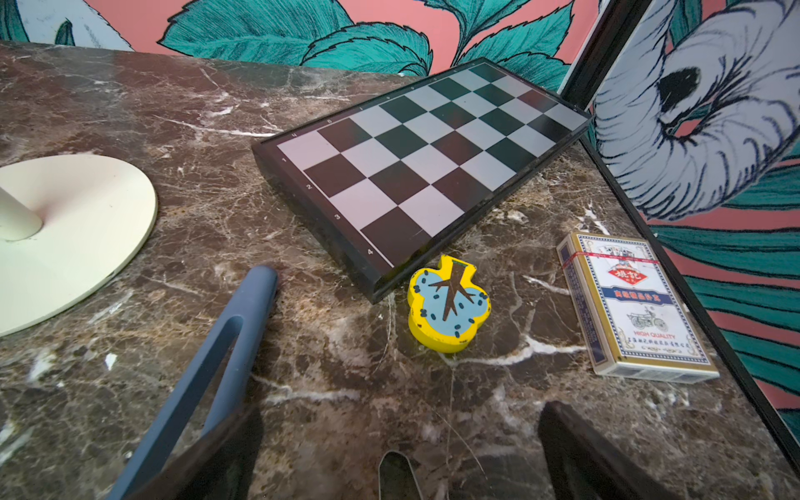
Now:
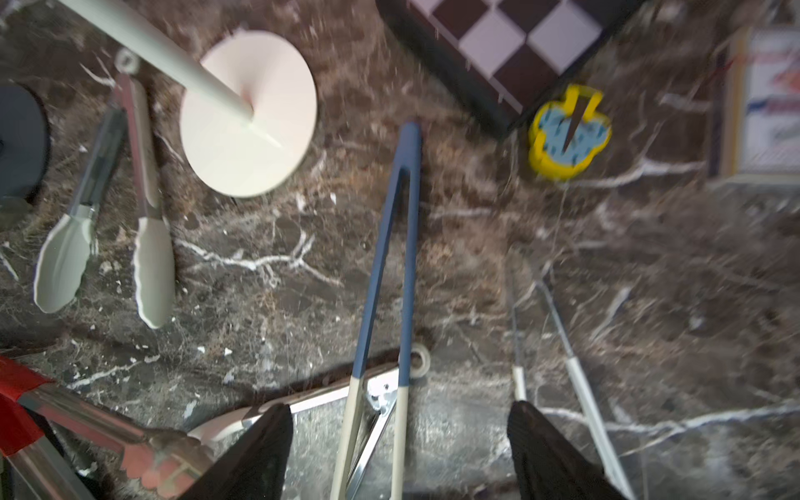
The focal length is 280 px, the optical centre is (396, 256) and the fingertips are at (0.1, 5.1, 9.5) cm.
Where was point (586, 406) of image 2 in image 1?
out of view
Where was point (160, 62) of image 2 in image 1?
out of view
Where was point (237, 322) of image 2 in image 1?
out of view
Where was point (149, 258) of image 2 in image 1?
out of view
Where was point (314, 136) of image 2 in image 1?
[124, 269]
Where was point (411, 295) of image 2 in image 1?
out of view
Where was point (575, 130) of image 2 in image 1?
[454, 297]
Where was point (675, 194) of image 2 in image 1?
[571, 380]
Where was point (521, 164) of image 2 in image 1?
[400, 332]
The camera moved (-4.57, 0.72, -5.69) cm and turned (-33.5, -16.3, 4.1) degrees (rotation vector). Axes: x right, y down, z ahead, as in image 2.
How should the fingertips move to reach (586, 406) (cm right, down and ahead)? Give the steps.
In image 1: out of view, so can't triangulate
Depth ≈ 18.9 cm
Right of the camera ≈ 12.8 cm
Down from the camera ≈ 9.4 cm
Offset = (right, down, depth) − fingertips = (12.8, 9.4, 18.9) − (0.1, 5.1, 9.5) = (12.7, 4.3, 9.4) cm
Between the fingers? no
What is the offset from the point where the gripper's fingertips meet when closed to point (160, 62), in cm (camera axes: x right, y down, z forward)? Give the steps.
In image 1: out of view, so can't triangulate
Depth ≈ 17.7 cm
Right of the camera ≈ -14.9 cm
Down from the camera ≈ -11.5 cm
Offset = (right, down, depth) − fingertips = (-14.9, -11.5, 17.7) − (0.1, 5.1, 9.5) = (-15.0, -16.6, 8.2) cm
Between the fingers? no
